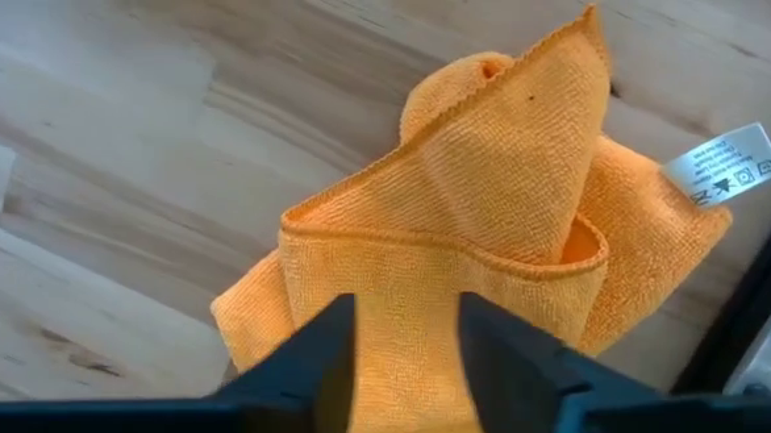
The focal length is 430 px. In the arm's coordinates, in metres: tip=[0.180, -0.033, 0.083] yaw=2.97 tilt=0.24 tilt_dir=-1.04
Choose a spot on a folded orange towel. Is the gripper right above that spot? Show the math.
Folded orange towel: pixel (496, 225)
Going straight down, the gripper lands at: (426, 252)
Gap right in the picture ≈ 0.027 m
Gap up in the picture ≈ 0.015 m
Picture right, in the arm's axes = (cos(yaw), sin(yaw)) = (cos(2.97), sin(2.97)) = (-0.985, 0.171)
Picture up, in the arm's axes = (-sin(yaw), cos(yaw)) = (-0.171, -0.985)
Move = gap right · picture right + gap up · picture up = 0.027 · (-0.985, 0.171) + 0.015 · (-0.171, -0.985) = (-0.029, -0.010) m
New position = tip + move = (0.180, -0.033) + (-0.029, -0.010) = (0.151, -0.043) m
Distance to move = √((-0.029)² + (-0.010)²) = 0.031 m
Lined up (within 0.02 m)? 0.031 ≥ 0.02, so no
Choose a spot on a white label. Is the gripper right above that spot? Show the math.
White label: pixel (722, 163)
Going straight down, the gripper lands at: (426, 252)
Gap right in the picture ≈ 0.104 m
Gap up in the picture ≈ 0.038 m
Picture right, in the arm's axes = (cos(yaw), sin(yaw)) = (cos(2.97), sin(2.97)) = (-0.985, 0.171)
Picture up, in the arm's axes = (-sin(yaw), cos(yaw)) = (-0.171, -0.985)
Move = gap right · picture right + gap up · picture up = 0.104 · (-0.985, 0.171) + 0.038 · (-0.171, -0.985) = (-0.109, -0.020) m
New position = tip + move = (0.180, -0.033) + (-0.109, -0.020) = (0.071, -0.053) m
Distance to move = √((-0.109)² + (-0.020)²) = 0.111 m
Lined up (within 0.02 m)? 0.111 ≥ 0.02, so no
